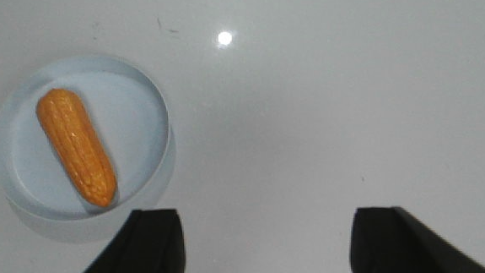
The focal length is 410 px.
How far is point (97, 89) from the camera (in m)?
0.471
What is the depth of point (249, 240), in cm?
42.5
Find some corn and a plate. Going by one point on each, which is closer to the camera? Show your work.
Corn: pixel (63, 118), depth ≈ 41.6 cm
Plate: pixel (123, 101), depth ≈ 46.7 cm
Comparison: 41.6 < 46.7
Closer to the camera: corn
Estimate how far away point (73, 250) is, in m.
0.419
